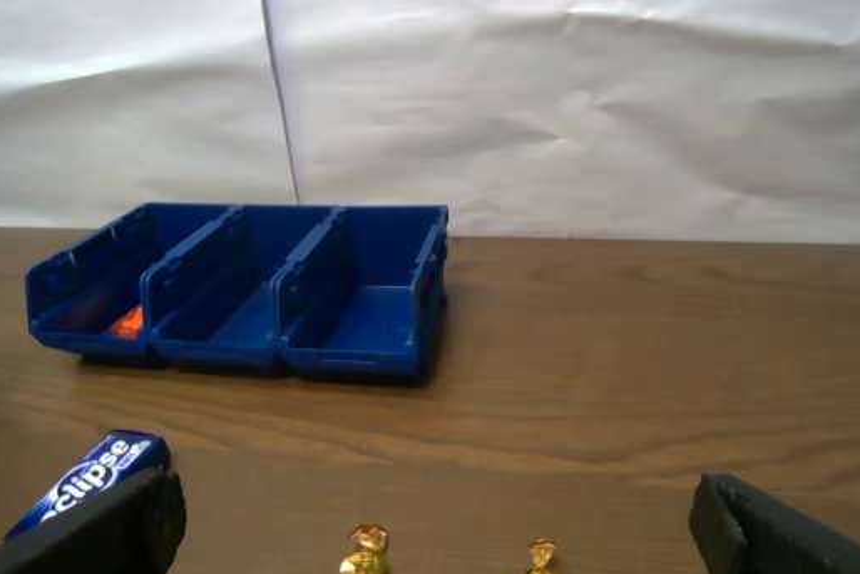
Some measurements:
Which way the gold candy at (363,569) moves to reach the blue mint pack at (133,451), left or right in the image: left.
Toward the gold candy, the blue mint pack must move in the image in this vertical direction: down.
